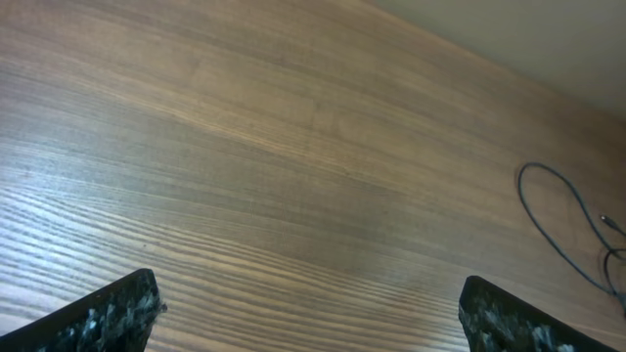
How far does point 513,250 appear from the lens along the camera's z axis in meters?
0.455

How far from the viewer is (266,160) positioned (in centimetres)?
37.9

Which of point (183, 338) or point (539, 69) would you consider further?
point (539, 69)

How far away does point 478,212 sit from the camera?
46.5 centimetres

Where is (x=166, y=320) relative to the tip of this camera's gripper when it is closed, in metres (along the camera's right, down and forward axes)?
(-0.129, 0.093, 0.183)

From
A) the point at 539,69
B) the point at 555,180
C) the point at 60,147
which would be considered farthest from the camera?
the point at 539,69

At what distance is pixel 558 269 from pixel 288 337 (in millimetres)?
426

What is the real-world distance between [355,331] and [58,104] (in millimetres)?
388

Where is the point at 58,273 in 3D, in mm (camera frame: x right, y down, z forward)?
(-216, 82, 265)

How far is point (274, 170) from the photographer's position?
1.239 feet

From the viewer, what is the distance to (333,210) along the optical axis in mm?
382

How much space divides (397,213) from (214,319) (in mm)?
249

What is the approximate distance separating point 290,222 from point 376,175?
0.141 meters

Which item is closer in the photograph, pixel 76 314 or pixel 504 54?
pixel 76 314

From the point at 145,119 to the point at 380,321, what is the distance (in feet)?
1.113

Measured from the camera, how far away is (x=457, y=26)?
63.5 centimetres

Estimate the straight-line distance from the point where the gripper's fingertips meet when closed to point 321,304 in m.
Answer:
0.255

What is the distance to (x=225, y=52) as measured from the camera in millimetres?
429

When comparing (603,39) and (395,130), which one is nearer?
(395,130)

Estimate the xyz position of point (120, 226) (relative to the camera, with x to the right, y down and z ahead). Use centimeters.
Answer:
(-18.1, 4.7, 29.6)

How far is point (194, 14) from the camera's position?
43.9cm

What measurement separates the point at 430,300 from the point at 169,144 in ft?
1.147

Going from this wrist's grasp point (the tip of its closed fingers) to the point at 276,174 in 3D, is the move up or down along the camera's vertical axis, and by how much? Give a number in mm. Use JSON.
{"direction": "up", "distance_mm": 36}

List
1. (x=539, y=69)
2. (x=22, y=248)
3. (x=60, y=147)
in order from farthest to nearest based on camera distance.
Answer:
(x=539, y=69), (x=60, y=147), (x=22, y=248)

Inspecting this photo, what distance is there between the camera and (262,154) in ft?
1.252

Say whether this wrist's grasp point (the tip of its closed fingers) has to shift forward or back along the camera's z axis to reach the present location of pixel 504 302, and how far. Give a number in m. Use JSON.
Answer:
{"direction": "back", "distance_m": 0.019}

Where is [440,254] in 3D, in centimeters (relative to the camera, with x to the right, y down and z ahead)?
(16.4, 10.1, 40.8)
